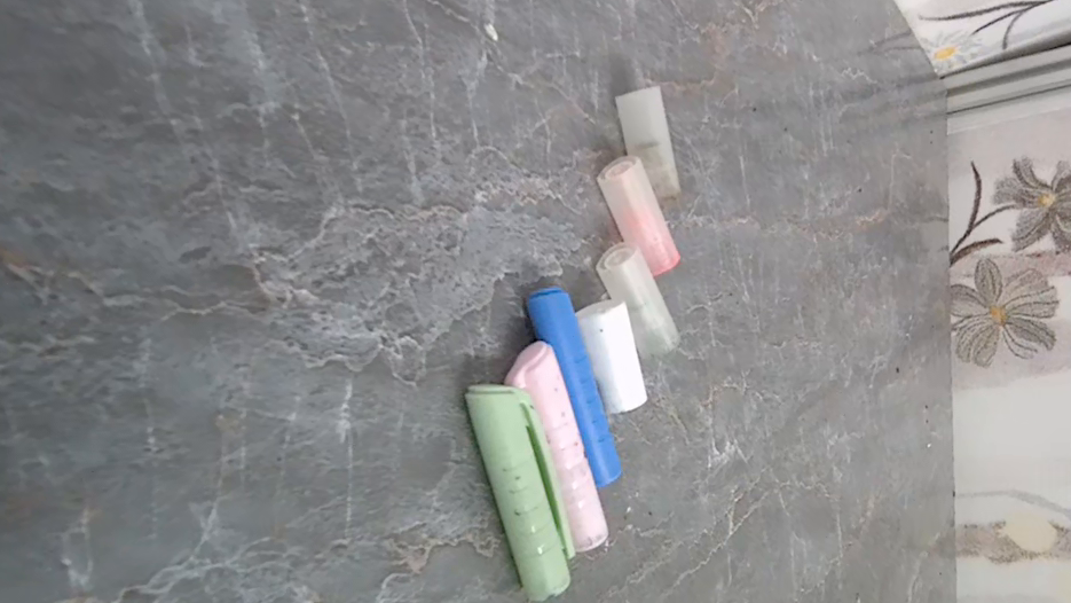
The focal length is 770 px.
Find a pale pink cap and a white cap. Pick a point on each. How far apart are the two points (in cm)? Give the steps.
Pale pink cap: pixel (564, 444), depth ≈ 21.6 cm
White cap: pixel (613, 354), depth ≈ 23.6 cm
Difference across the image ≈ 2.8 cm
Depth difference = 23.6 − 21.6 = 2.0 cm
Total distance = √(difference across the image² + depth difference²) = √(2.8² + 2.0²) = 3.4 cm
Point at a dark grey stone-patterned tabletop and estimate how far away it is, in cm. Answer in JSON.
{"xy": [6, 327], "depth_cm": 11.9}
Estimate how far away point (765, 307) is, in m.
0.360
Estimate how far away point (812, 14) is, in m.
0.420
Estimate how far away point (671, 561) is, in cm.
28.4
